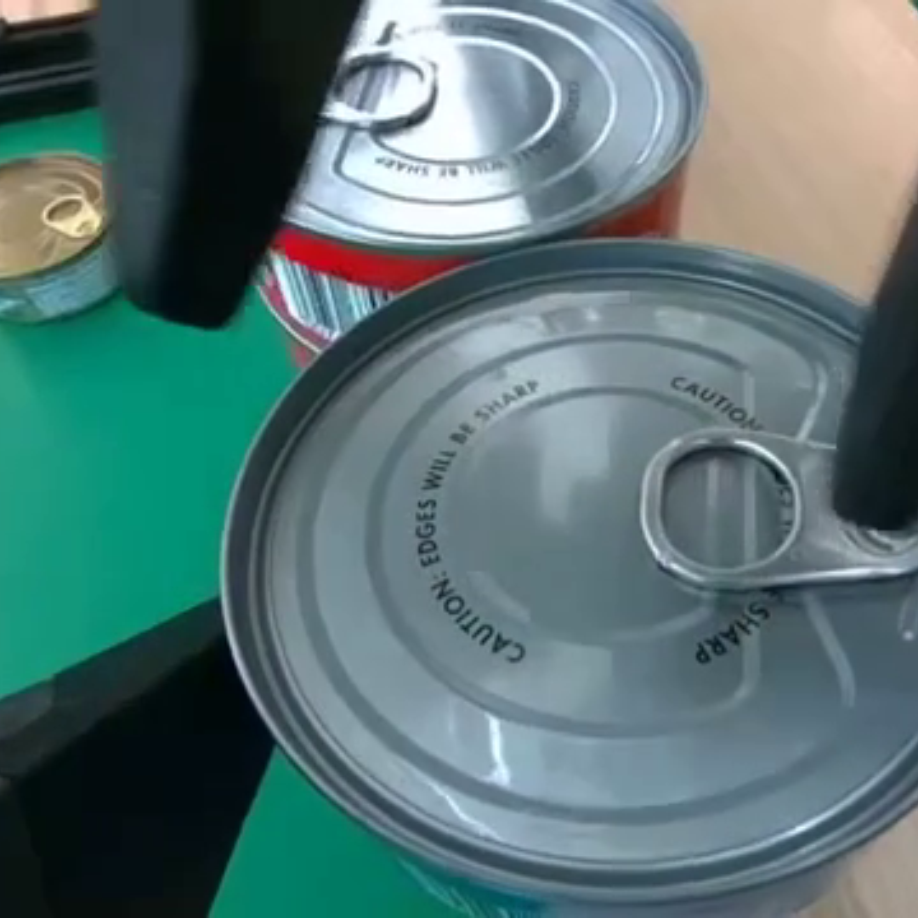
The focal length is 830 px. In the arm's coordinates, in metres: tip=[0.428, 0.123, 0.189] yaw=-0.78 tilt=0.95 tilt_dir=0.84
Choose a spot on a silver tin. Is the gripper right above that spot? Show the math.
Silver tin: at (580, 613)
Where the gripper would land: (613, 611)
Offset right in the image ≈ -0.004 m
Offset up in the image ≈ -0.013 m
Image right, in the arm's axes = (cos(yaw), sin(yaw)) = (cos(-0.78), sin(-0.78)) = (0.711, -0.703)
Image up, in the arm's axes = (-sin(yaw), cos(yaw)) = (0.703, 0.711)
Move = offset right · image right + offset up · image up = -0.004 · (0.711, -0.703) + (-0.013) · (0.703, 0.711) = (-0.012, -0.006) m
Target = tip + move = (0.428, 0.123) + (-0.012, -0.006) = (0.416, 0.117) m
Distance to move = √((-0.012)² + (-0.006)²) = 0.013 m
Lined up (within 0.02 m)? 0.013 < 0.02, so yes
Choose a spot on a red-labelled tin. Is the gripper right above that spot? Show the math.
Red-labelled tin: at (350, 276)
Where the gripper would land: (613, 611)
Offset right in the image ≈ -0.038 m
Offset up in the image ≈ 0.050 m
Image right, in the arm's axes = (cos(yaw), sin(yaw)) = (cos(-0.78), sin(-0.78)) = (0.711, -0.703)
Image up, in the arm's axes = (-sin(yaw), cos(yaw)) = (0.703, 0.711)
Move = offset right · image right + offset up · image up = -0.038 · (0.711, -0.703) + 0.050 · (0.703, 0.711) = (0.008, 0.062) m
Target = tip + move = (0.428, 0.123) + (0.008, 0.062) = (0.436, 0.185) m
Distance to move = √(0.008² + 0.062²) = 0.063 m
Lined up (within 0.02 m)? 0.063 ≥ 0.02, so no
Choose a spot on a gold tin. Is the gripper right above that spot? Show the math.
Gold tin: at (24, 230)
Where the gripper would land: (613, 611)
Offset right in the image ≈ -0.264 m
Offset up in the image ≈ 0.264 m
Image right, in the arm's axes = (cos(yaw), sin(yaw)) = (cos(-0.78), sin(-0.78)) = (0.711, -0.703)
Image up, in the arm's axes = (-sin(yaw), cos(yaw)) = (0.703, 0.711)
Move = offset right · image right + offset up · image up = -0.264 · (0.711, -0.703) + 0.264 · (0.703, 0.711) = (-0.002, 0.373) m
Target = tip + move = (0.428, 0.123) + (-0.002, 0.373) = (0.426, 0.496) m
Distance to move = √((-0.002)² + 0.373²) = 0.373 m
Lined up (within 0.02 m)? 0.373 ≥ 0.02, so no
